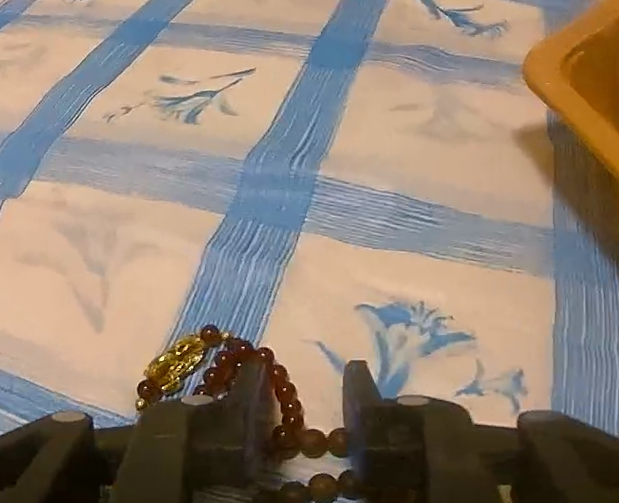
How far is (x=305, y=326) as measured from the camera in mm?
185

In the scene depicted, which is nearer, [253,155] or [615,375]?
[615,375]

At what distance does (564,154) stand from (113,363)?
0.648ft

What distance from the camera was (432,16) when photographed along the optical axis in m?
0.313

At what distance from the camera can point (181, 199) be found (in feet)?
0.722

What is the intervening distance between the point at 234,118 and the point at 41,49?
0.141m

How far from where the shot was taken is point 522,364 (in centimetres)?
17.4

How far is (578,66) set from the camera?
0.204 meters

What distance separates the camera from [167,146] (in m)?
0.239

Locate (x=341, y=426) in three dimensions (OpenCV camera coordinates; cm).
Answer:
(0.9, 4.9, 15.9)

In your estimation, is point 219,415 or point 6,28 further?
point 6,28

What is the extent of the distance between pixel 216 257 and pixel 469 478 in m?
0.140

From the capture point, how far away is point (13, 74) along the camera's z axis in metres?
0.282

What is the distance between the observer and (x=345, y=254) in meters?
0.203

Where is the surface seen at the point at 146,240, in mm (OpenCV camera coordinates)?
(-59, -4, 207)

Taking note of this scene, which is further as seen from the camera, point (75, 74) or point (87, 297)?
point (75, 74)

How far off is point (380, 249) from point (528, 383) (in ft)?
0.226

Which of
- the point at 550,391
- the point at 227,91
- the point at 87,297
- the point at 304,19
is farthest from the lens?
the point at 304,19

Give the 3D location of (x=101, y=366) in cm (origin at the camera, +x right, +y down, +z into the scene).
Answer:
(-6.5, 3.6, 17.5)

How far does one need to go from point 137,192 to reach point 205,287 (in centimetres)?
5.6

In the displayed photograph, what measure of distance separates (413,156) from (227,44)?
4.87 inches

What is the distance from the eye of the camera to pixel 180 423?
0.303 ft

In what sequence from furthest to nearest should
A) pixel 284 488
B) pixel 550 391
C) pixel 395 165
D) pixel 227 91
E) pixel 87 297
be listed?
pixel 227 91 > pixel 395 165 > pixel 87 297 > pixel 550 391 > pixel 284 488
